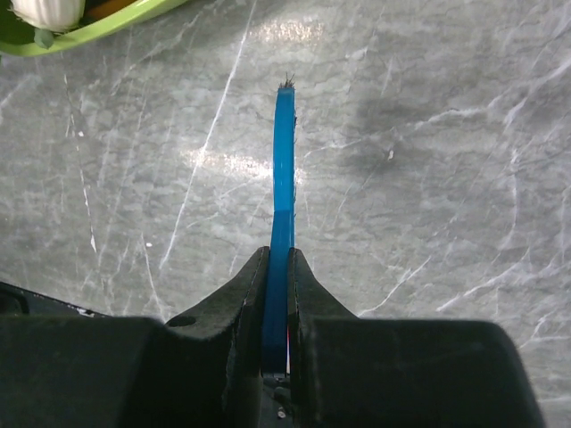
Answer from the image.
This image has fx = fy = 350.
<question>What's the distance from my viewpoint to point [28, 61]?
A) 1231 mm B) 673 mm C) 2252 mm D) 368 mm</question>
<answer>D) 368 mm</answer>
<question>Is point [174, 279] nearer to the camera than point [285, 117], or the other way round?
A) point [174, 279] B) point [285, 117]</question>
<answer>B) point [285, 117]</answer>
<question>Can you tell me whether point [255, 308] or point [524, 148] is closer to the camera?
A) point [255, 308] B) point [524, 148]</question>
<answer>A) point [255, 308]</answer>
